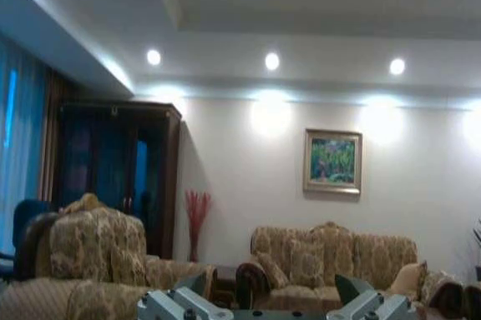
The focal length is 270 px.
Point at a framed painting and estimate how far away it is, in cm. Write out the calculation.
Position in the image: (332, 160)
Endpoints: (303, 162), (360, 166)
Span in pixels = √((360 - 303)² + (166 - 162)²) = 57 px
True span ≈ 78.5 cm
Depth = focal length × true span / span in pixels = 270 × 78.5 / 57 = 371.8 cm
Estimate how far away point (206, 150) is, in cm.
385.9
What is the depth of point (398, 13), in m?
2.736
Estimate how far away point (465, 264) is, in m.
3.538
